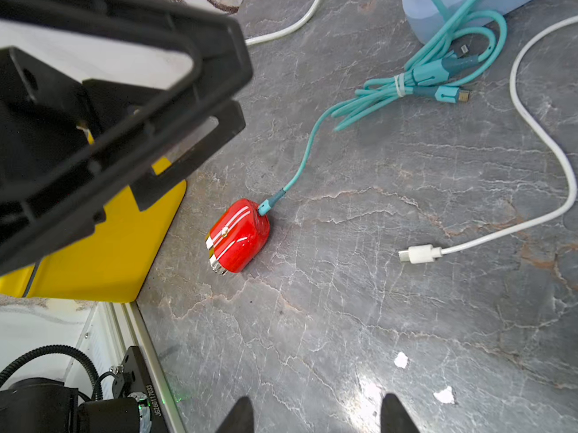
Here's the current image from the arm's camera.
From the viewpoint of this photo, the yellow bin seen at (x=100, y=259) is four hundred two millimetres away.
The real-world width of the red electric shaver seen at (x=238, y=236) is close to sixty-nine millimetres.
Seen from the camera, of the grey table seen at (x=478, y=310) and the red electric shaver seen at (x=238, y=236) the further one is the red electric shaver.
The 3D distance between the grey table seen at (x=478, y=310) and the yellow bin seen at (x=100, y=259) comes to four hundred forty-five millimetres.
